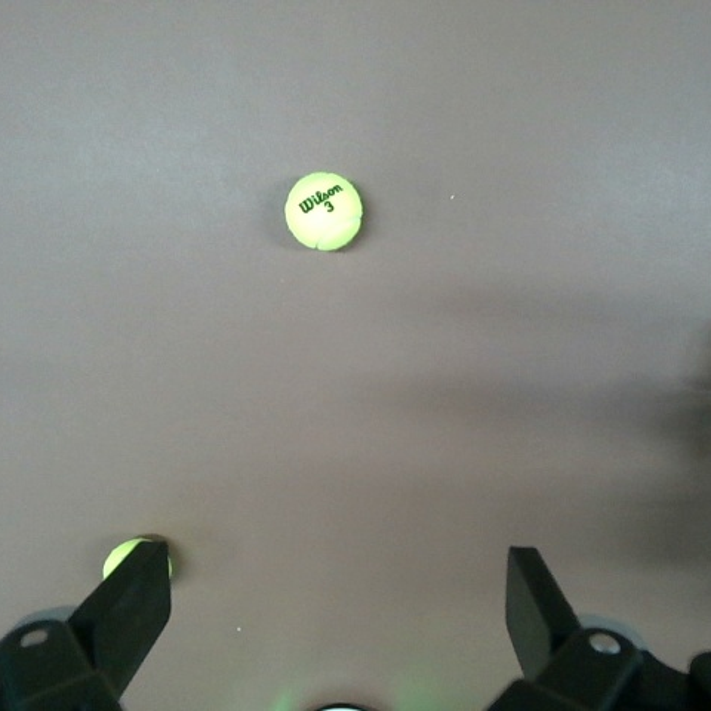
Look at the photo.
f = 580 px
Query: How far ahead of the fingertips is the ball at 322,208, measured along the gripper's pointing direction?
Options: 34 centimetres | 22 centimetres | 15 centimetres
Result: 34 centimetres
Query: Which way is the ball at 322,208 from the gripper, left or right?
Options: left | right
Result: left
Query: Along the gripper frame's vertical axis, how far is the ball at 322,208 from where the gripper points?
Options: up: 16 centimetres | down: 16 centimetres
Result: up: 16 centimetres
